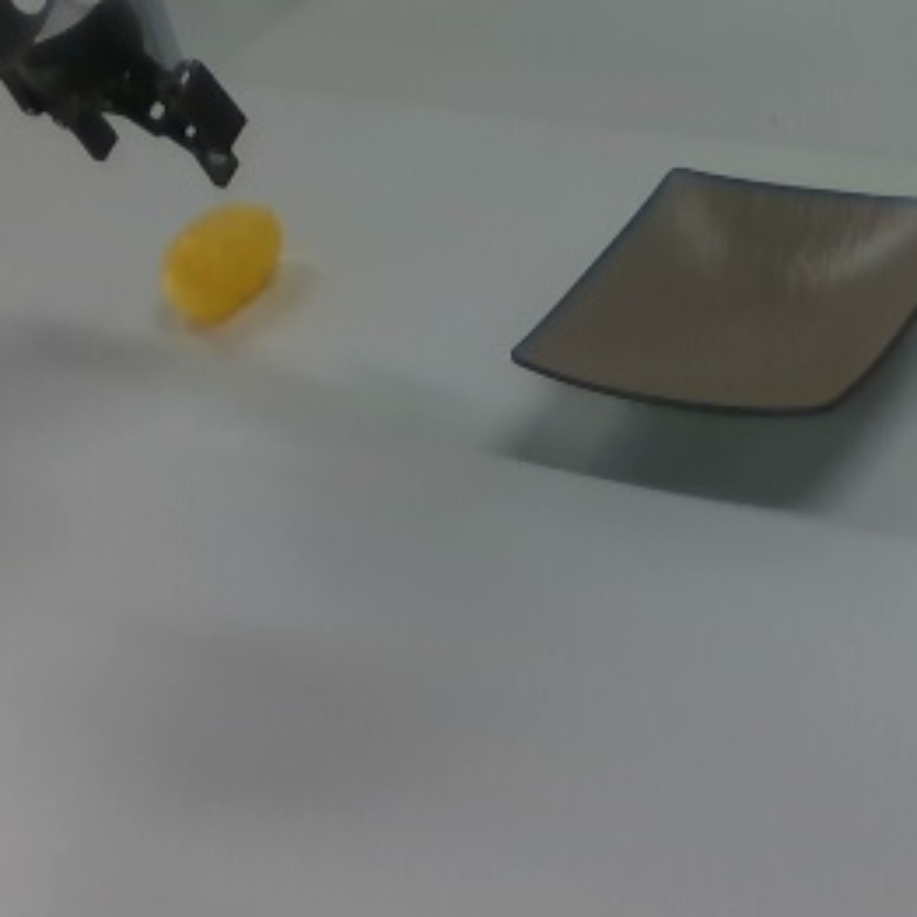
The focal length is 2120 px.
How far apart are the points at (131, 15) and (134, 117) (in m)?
0.065
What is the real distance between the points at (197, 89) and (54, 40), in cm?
8.8
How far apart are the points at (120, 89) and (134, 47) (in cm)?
3.2
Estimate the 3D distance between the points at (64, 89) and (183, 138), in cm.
8.1
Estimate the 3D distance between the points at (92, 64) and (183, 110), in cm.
5.9
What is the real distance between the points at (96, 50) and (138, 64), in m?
0.035
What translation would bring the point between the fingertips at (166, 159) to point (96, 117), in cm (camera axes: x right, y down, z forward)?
-4.4, -2.6, -0.2
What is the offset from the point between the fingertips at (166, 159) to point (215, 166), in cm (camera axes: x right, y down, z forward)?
3.9, 0.6, -3.6
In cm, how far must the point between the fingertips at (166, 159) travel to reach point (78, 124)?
5.7
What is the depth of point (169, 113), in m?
1.272
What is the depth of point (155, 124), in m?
1.265
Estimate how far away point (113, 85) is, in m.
1.251
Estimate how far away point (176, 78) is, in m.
1.235
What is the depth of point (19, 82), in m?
1.291
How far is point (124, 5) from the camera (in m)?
1.224
